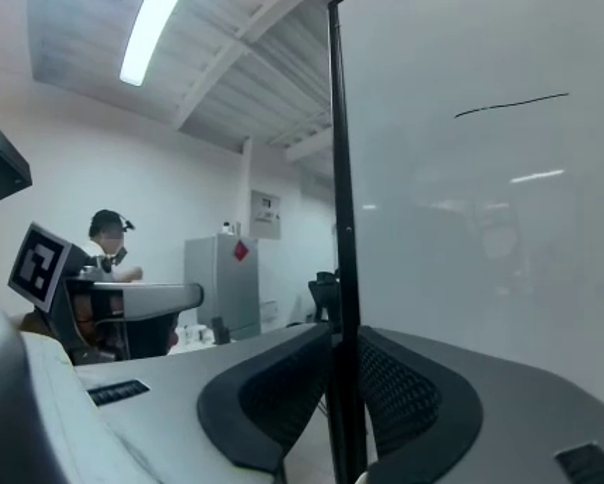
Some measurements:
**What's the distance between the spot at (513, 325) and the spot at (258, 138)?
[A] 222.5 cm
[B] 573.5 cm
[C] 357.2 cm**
C

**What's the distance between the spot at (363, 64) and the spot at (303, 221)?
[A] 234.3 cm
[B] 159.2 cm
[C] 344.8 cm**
C

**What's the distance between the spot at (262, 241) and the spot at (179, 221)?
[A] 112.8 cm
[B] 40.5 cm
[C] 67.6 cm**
A

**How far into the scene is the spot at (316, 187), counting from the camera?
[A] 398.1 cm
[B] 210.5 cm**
A

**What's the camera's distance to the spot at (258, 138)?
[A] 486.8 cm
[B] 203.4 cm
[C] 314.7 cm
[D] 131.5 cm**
C

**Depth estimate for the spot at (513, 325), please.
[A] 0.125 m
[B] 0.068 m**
A

